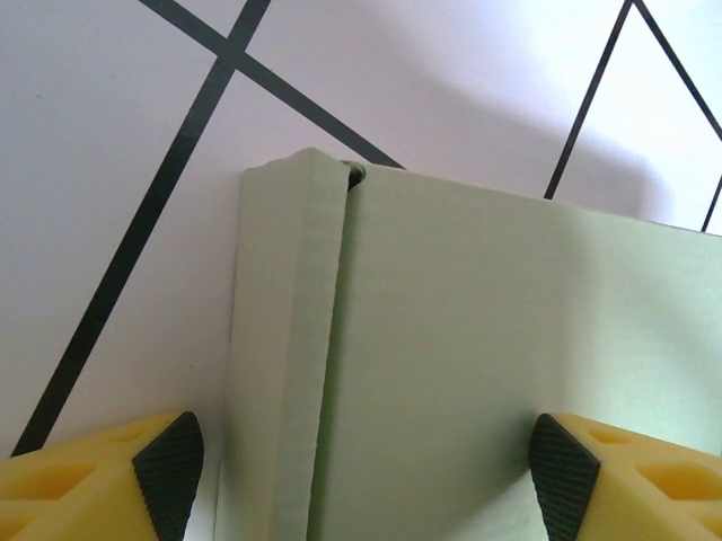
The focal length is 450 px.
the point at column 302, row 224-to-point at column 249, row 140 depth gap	2.8 cm
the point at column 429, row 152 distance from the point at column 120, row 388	9.0 cm
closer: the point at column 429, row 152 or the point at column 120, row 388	the point at column 120, row 388
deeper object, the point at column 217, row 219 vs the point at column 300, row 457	the point at column 217, row 219
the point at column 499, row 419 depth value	9.0 cm
